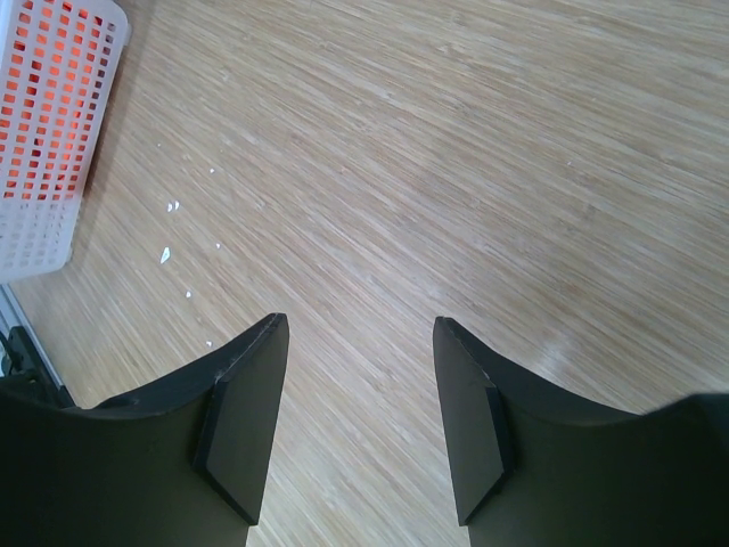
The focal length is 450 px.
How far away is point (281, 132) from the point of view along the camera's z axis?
0.308 meters

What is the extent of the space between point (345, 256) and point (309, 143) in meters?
0.082

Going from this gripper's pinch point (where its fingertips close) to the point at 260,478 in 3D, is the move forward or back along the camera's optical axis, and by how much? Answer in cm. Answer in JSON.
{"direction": "back", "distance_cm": 3.4}

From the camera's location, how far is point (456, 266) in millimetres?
235

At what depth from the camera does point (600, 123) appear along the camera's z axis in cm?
19.8

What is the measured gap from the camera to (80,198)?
1.501ft

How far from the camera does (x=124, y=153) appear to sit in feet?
1.393

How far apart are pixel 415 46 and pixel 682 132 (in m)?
0.142

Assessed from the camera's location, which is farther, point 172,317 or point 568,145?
point 172,317

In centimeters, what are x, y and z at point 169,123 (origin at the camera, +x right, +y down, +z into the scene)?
(-17.1, -12.9, 38.4)

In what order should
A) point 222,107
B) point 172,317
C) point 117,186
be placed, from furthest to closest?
point 117,186, point 172,317, point 222,107

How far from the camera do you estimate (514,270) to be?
0.716ft

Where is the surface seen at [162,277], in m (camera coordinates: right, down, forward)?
(-0.178, 0.004, 0.387)

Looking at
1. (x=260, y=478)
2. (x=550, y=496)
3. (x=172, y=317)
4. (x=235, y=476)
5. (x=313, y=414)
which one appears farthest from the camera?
(x=172, y=317)

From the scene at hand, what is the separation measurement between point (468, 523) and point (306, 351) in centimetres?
20.3

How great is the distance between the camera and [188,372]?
9.3cm

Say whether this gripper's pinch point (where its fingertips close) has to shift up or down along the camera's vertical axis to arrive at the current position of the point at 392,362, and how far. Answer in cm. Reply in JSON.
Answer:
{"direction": "down", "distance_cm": 3.4}

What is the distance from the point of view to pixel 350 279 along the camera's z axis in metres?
0.274

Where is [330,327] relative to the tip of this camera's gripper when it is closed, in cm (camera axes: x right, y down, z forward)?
(-1.9, 1.6, 13.2)

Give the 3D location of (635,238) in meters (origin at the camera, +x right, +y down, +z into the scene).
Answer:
(0.115, -0.015, 0.190)

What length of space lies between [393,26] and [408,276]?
14.6cm

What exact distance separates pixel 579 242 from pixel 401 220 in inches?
3.71

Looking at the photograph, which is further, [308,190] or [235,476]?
[308,190]

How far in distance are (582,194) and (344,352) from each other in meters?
0.159

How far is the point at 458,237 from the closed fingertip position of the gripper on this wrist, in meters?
0.106

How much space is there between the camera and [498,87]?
0.735 ft

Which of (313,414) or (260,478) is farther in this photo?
(313,414)
